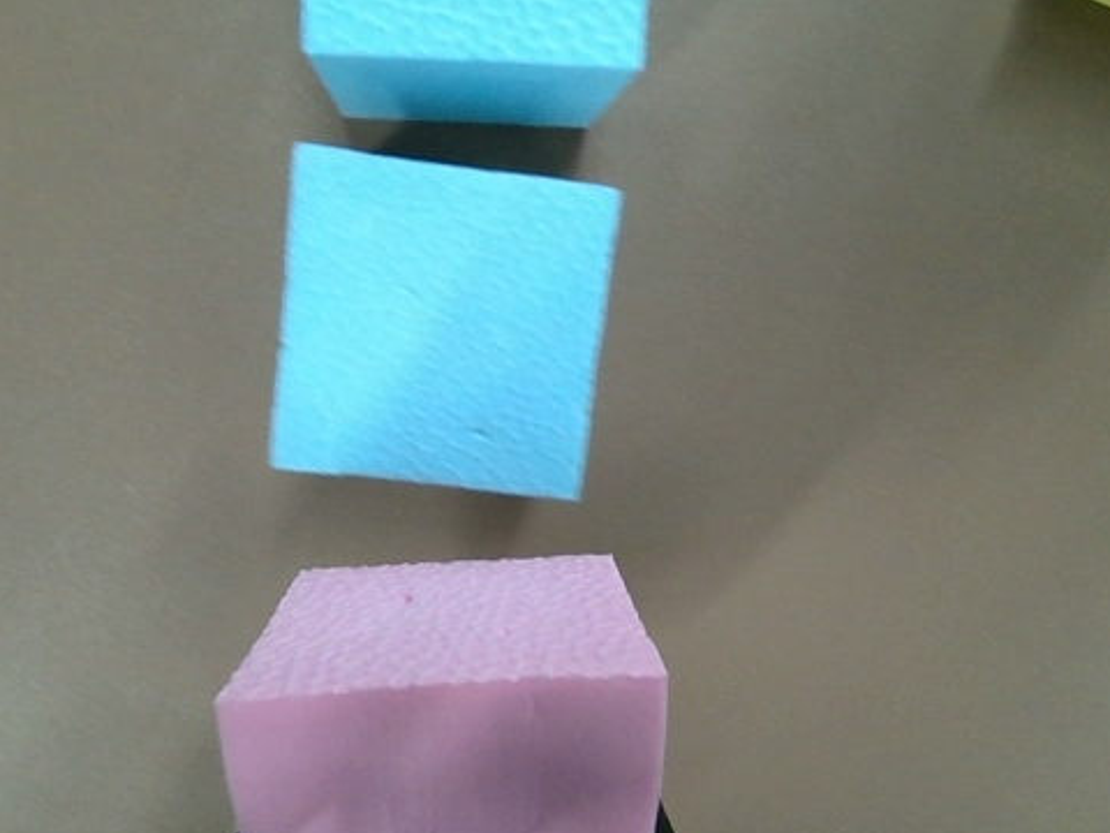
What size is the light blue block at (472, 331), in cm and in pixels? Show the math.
Physical size ≈ 5.8 cm
Endpoints: (285, 305), (601, 349)
Size in the image = √((601 - 285)² + (349 - 305)²) = 319 px
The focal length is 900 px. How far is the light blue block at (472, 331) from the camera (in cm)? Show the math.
Depth = focal length · physical size / size in the image = 900 · 5.8 / 319 = 16.4 cm
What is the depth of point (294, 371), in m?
0.164
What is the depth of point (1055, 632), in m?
0.252
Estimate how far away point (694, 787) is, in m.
0.254
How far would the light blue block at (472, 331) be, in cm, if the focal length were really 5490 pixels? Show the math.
Depth = focal length · physical size / size in the image = 5490 · 5.8 / 319 = 99.8 cm
